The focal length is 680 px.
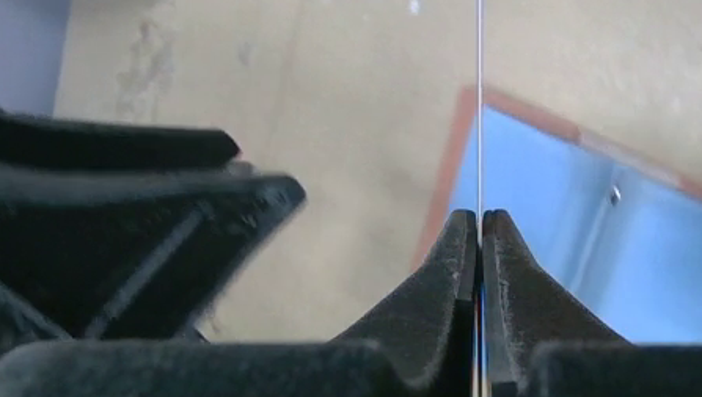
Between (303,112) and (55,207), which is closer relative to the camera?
(55,207)

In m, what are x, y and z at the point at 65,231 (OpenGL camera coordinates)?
(-0.075, -0.008, -0.201)

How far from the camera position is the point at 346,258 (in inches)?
13.54

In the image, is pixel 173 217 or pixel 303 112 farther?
pixel 303 112

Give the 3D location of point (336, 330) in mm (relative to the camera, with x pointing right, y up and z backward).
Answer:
(-5, -65, -350)

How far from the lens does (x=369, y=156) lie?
0.330 meters

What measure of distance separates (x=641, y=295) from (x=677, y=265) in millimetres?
17

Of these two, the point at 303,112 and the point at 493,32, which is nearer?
the point at 493,32

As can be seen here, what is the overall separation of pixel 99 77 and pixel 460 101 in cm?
42.8

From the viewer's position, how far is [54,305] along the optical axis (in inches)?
8.00

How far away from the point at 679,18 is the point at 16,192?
0.646 feet

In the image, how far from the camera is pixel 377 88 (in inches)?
12.82

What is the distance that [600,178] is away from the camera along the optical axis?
0.225 meters

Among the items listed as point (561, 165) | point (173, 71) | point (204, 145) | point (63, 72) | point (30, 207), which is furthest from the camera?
point (63, 72)

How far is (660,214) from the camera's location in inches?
8.17

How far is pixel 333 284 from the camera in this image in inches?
13.85

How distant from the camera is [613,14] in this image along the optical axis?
0.223 meters

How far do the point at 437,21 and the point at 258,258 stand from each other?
0.183m

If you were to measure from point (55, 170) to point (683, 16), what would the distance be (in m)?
0.224

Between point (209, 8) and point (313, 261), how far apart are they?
0.648ft

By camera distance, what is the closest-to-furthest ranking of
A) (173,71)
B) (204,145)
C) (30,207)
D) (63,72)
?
(30,207) < (204,145) < (173,71) < (63,72)

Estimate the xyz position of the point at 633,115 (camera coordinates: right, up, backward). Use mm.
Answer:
(95, 28, -217)

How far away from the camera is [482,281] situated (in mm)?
103
